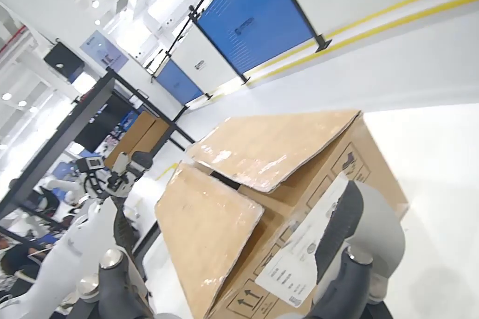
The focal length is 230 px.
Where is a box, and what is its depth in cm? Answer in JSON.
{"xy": [222, 232], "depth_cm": 24.2}
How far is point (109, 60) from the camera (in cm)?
353.2
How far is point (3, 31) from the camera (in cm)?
380.7
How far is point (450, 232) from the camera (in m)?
0.232
